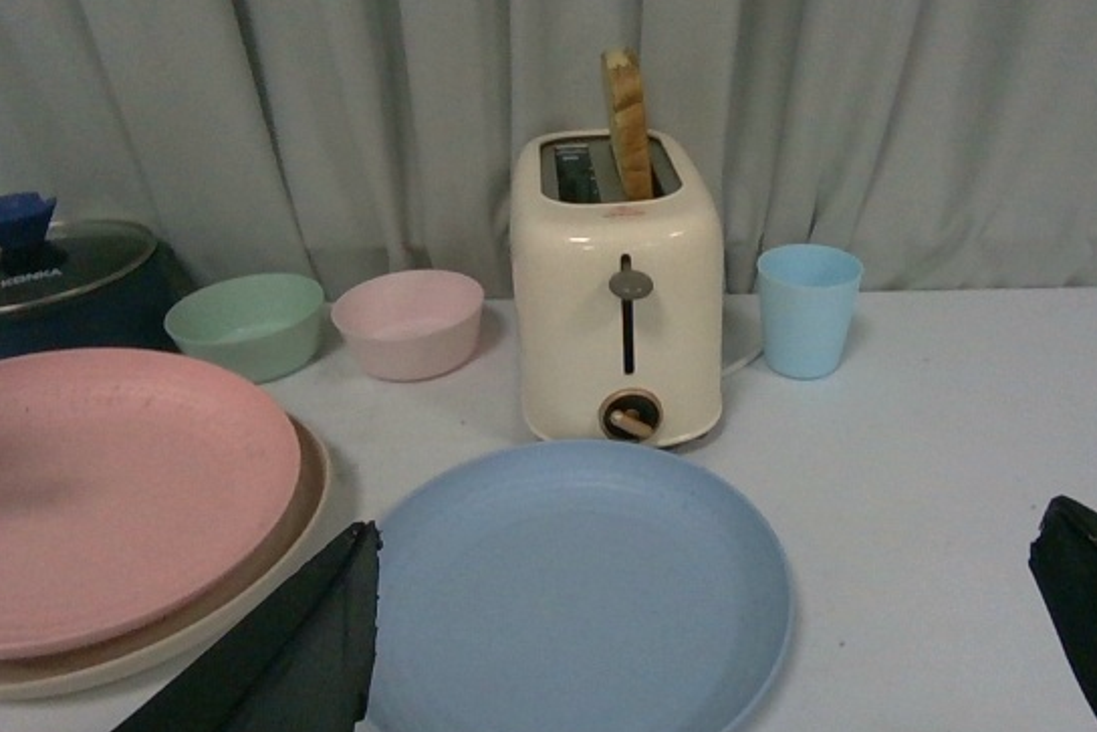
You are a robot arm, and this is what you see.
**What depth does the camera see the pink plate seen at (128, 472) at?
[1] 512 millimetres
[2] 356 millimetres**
[1] 512 millimetres

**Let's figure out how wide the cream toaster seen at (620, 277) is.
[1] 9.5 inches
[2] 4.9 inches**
[2] 4.9 inches

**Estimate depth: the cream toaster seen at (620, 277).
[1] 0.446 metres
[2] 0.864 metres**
[1] 0.446 metres

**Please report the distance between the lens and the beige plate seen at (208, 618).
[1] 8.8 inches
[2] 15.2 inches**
[2] 15.2 inches

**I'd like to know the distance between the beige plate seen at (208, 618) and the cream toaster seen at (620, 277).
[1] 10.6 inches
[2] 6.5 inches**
[1] 10.6 inches

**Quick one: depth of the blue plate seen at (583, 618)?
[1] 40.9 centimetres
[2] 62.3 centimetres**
[1] 40.9 centimetres

